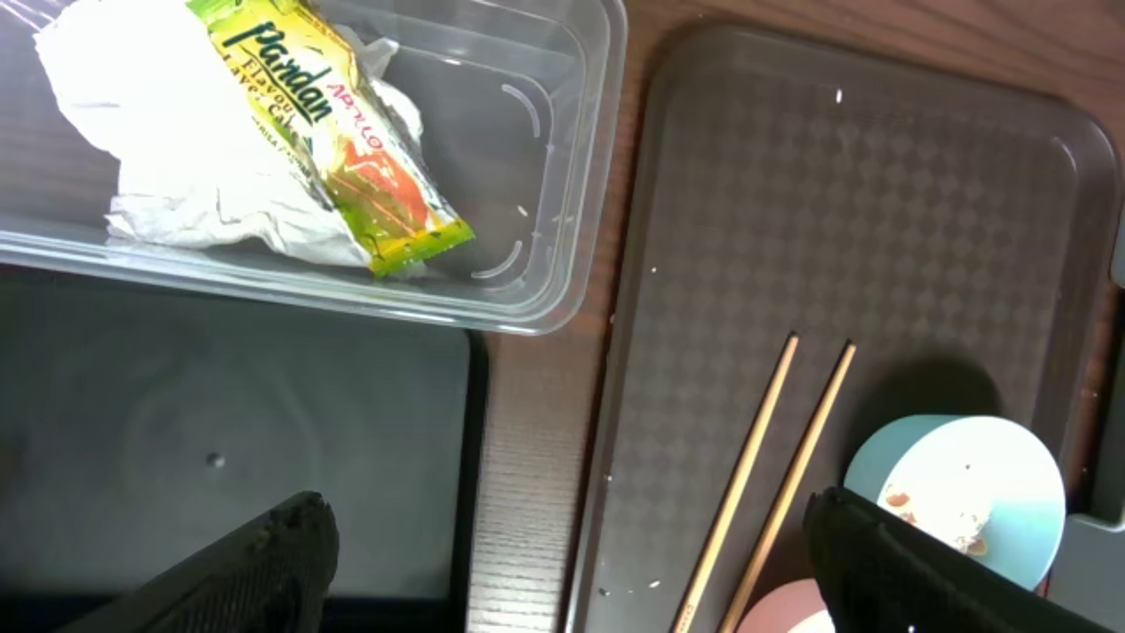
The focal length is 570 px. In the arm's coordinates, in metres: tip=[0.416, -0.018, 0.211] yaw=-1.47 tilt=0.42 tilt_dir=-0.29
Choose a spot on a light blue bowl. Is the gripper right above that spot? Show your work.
Light blue bowl: at (923, 442)
Spot straight below the gripper: (496, 354)
Offset right in the image ≈ 0.234 m
Offset up in the image ≈ -0.047 m
Image right, in the arm's axes = (cos(yaw), sin(yaw)) = (cos(-1.47), sin(-1.47)) = (0.101, -0.995)
Image up, in the arm's axes = (-sin(yaw), cos(yaw)) = (0.995, 0.101)
Move = offset right * image right + offset up * image up = 0.234 * (0.101, -0.995) + (-0.047) * (0.995, 0.101) = (-0.023, -0.238) m
Goal = tip + move = (0.416, -0.018) + (-0.023, -0.238) = (0.393, -0.256) m
Length of the move = sqrt((-0.023)^2 + (-0.238)^2) = 0.239 m
Lined up (within 0.02 m)? 0.239 >= 0.02, so no
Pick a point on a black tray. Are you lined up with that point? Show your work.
Black tray: at (876, 196)
Spot straight below the gripper: (496, 354)
Offset right in the image ≈ 0.219 m
Offset up in the image ≈ 0.092 m
Image right, in the arm's axes = (cos(yaw), sin(yaw)) = (cos(-1.47), sin(-1.47)) = (0.101, -0.995)
Image up, in the arm's axes = (-sin(yaw), cos(yaw)) = (0.995, 0.101)
Move = offset right * image right + offset up * image up = 0.219 * (0.101, -0.995) + 0.092 * (0.995, 0.101) = (0.114, -0.209) m
Goal = tip + move = (0.416, -0.018) + (0.114, -0.209) = (0.530, -0.227) m
Length of the move = sqrt(0.114^2 + (-0.209)^2) = 0.238 m
Lined up (within 0.02 m)? 0.238 >= 0.02, so no
